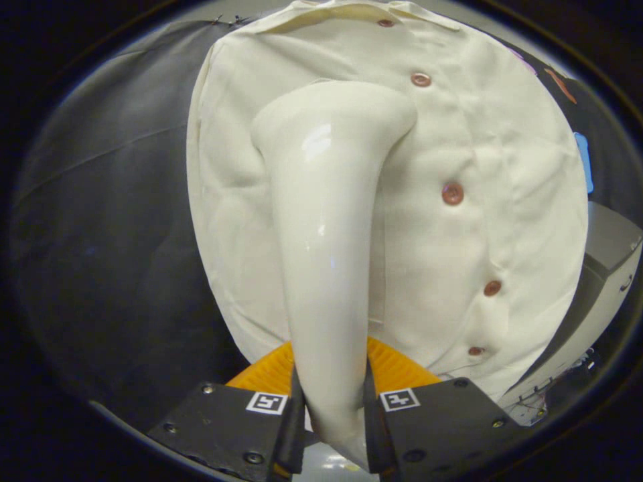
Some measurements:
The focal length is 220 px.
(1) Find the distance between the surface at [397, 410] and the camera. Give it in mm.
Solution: 52 mm
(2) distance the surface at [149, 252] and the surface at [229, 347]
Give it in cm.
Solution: 26.1 cm
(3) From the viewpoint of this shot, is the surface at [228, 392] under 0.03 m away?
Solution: no
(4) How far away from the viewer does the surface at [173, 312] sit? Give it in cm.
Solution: 30.1 cm
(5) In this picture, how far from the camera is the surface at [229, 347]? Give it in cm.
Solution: 36.9 cm
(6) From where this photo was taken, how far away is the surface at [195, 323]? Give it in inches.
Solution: 13.0 in
